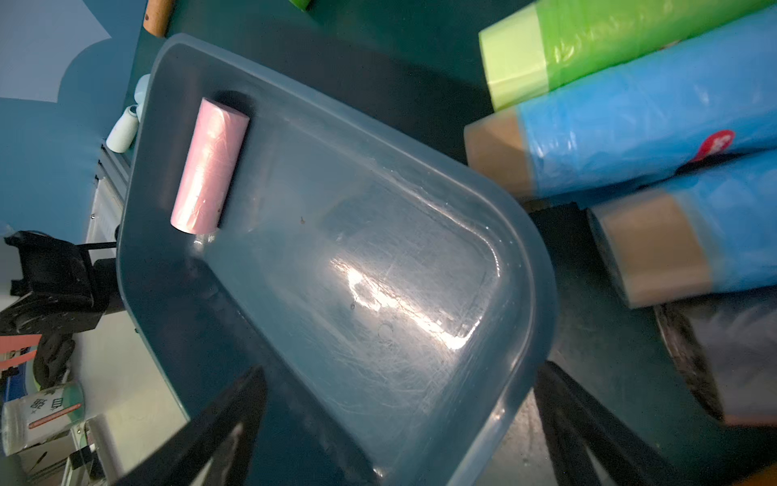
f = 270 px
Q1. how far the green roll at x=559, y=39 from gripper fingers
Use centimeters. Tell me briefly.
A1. The gap is 15.4cm.

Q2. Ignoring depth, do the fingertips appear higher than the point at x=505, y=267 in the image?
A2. No.

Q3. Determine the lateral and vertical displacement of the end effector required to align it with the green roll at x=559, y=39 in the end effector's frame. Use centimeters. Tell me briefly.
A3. Move the gripper 7.3cm to the right and 10.6cm up.

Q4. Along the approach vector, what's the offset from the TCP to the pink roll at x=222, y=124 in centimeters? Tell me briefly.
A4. 20.9cm or so.

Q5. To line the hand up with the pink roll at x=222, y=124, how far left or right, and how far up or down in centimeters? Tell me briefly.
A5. Slide 16.2cm to the left and 5.8cm up.

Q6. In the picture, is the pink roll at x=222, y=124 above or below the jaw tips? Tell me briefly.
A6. The pink roll at x=222, y=124 appears above the jaw tips in the picture.

